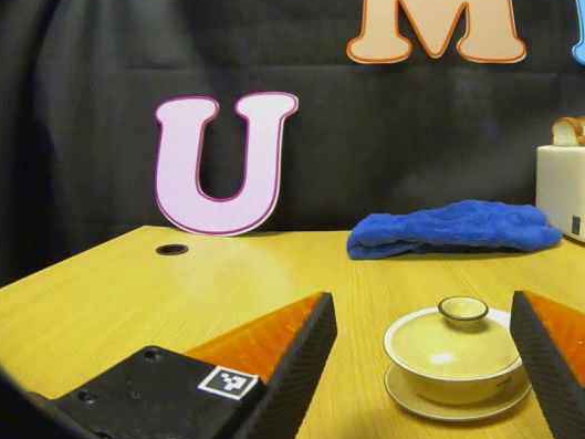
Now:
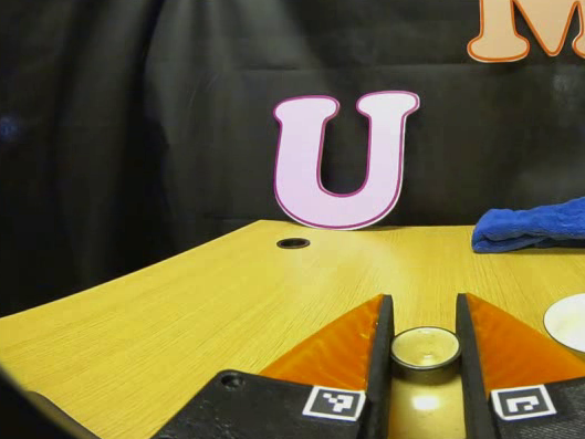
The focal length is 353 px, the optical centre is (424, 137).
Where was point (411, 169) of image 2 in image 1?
[290, 173]
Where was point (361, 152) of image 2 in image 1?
[239, 155]
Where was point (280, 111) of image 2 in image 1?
[161, 112]
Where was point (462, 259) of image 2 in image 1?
[338, 265]
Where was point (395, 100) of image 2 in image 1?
[273, 101]
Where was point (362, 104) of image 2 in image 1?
[241, 106]
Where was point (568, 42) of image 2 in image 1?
[453, 44]
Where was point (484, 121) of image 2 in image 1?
[363, 123]
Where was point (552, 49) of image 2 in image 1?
[435, 50]
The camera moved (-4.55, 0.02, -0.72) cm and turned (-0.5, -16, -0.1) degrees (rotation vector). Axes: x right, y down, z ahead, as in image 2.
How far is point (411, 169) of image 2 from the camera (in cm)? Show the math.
Match in image 1: (290, 173)
Lens distortion: too large to triangulate
Depth ≈ 66.8 cm
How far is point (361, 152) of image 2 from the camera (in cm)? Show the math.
Match in image 1: (239, 155)
Lens distortion: too large to triangulate
Depth ≈ 67.7 cm
